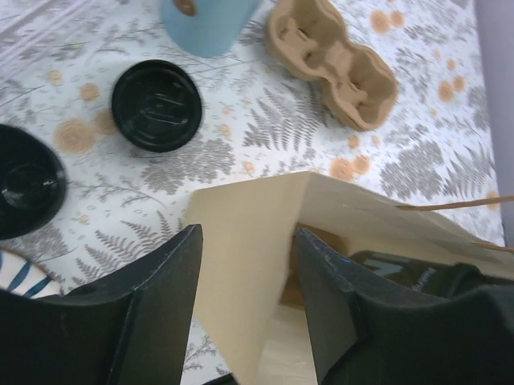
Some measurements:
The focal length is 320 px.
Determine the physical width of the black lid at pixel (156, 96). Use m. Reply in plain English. A grasp on the black lid at pixel (156, 96) requires a jaw opening of about 0.085 metres.
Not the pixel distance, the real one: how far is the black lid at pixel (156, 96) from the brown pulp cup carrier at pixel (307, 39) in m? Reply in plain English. Measured in 3D, the distance from the black lid at pixel (156, 96) to the brown pulp cup carrier at pixel (307, 39) is 0.249 metres.
